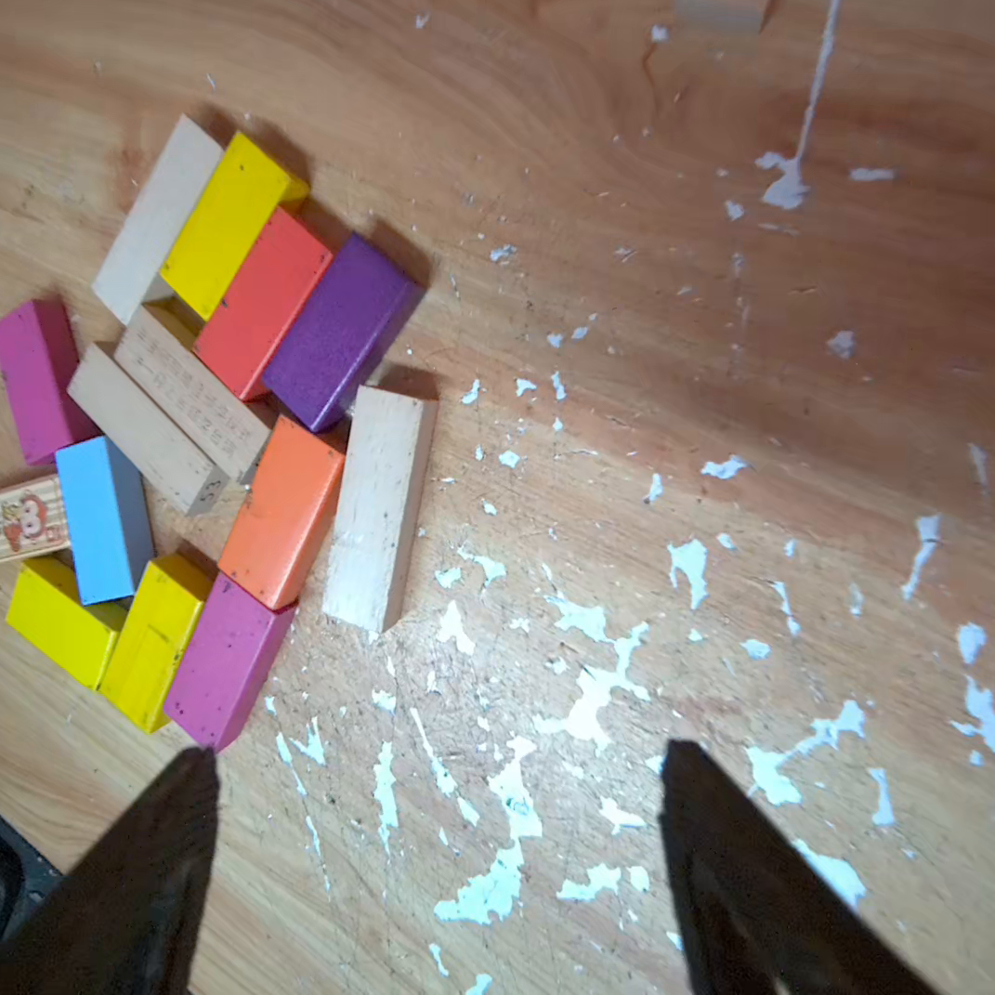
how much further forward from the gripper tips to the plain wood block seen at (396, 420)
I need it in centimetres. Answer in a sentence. The remaining forward travel before the fingers are even with the plain wood block seen at (396, 420) is 12 centimetres.
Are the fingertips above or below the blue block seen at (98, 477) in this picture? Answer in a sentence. The fingertips appear below the blue block seen at (98, 477) in the picture.
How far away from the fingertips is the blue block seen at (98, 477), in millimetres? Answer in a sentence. The distance from the fingertips to the blue block seen at (98, 477) is 210 millimetres.
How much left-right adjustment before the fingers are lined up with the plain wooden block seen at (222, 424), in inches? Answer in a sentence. The sideways correction needed to align the end effector with the plain wooden block seen at (222, 424) is 3 inches to the left.
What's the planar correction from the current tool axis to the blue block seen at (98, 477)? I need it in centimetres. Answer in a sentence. To line the gripper up with the blue block seen at (98, 477) in its own frame, it should move 14 centimetres to the left and 4 centimetres down.
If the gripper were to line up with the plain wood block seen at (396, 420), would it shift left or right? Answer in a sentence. To line up with the plain wood block seen at (396, 420), the gripper must shift left.
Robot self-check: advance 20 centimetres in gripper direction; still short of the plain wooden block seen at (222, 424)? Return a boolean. False
